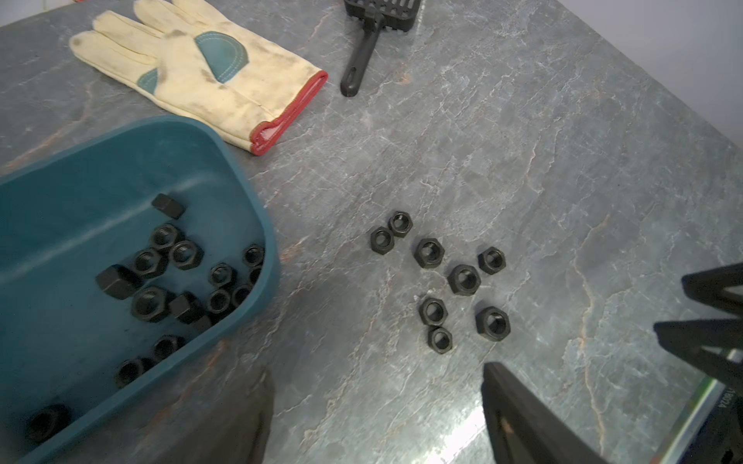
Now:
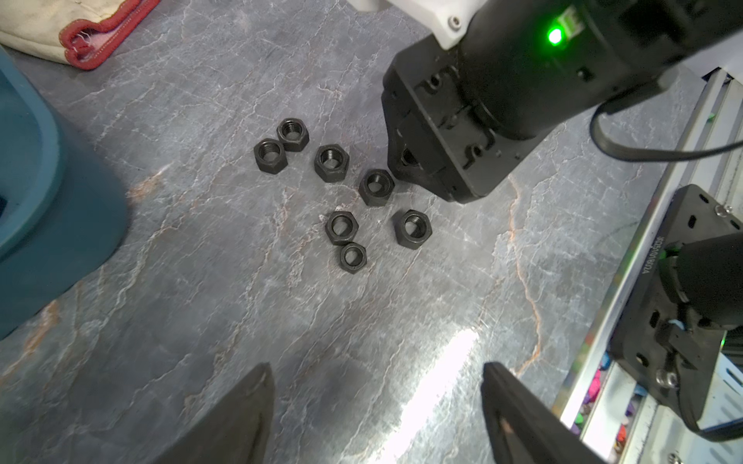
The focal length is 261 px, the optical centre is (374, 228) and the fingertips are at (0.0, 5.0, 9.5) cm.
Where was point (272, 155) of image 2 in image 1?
[381, 238]
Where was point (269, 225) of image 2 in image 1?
[374, 298]
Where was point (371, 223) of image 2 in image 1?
[456, 309]
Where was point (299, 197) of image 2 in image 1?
[399, 277]
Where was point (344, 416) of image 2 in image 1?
out of view
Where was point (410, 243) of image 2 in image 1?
[490, 337]
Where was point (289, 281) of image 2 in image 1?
[387, 349]
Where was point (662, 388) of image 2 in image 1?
out of view
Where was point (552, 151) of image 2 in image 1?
[629, 264]
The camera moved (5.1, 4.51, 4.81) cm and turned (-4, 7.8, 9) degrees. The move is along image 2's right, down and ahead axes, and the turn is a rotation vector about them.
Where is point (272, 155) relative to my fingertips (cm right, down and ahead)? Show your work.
In image 1: (381, 238)
Lens distortion: small
Without the rotation = (381, 238) rotated by (4, -7.8, -9) degrees = (346, 221)
Disparity in x = 346 - 272 = 74 px
Pixels from centre = 346 - 374 = -28 px
Depth = (focal length * move right - pixels from centre * move ahead) / disparity = (261 * 5.1 - (-28) * 4.81) / 74 = (1331.1 - (-134.68)) / 74 = 1465.78 / 74 = 19.8 cm
Right of the camera ~ -7.7 cm
Down from the camera ~ -5.2 cm
From the fingertips = (right, down, depth) - fingertips = (-7.7, -5.2, 19.8) - (0.0, 5.0, 9.5) = (-7.7, -10.2, 10.3) cm
Between the fingers? no
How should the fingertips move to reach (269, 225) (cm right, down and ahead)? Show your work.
In image 1: (374, 298)
Lens distortion: small
Without the rotation = (374, 298) rotated by (4, -7.8, -9) degrees = (348, 281)
Disparity in x = 348 - 269 = 79 px
Pixels from centre = 348 - 374 = -26 px
Depth = (focal length * move right - pixels from centre * move ahead) / disparity = (261 * 5.1 - (-26) * 4.81) / 79 = (1331.1 - (-125.06)) / 79 = 1456.16 / 79 = 18.4 cm
Right of the camera = (x - centre x) * depth / focal length = (269 - 374) * 18.4 / 261 = -7.4 cm
Down from the camera = (y - centre y) * depth / focal length = (225 - 228) * 18.4 / 261 = -0.2 cm
From the fingertips = (right, down, depth) - fingertips = (-7.4, -0.2, 18.4) - (0.0, 5.0, 9.5) = (-7.4, -5.2, 8.9) cm
Between the fingers? no
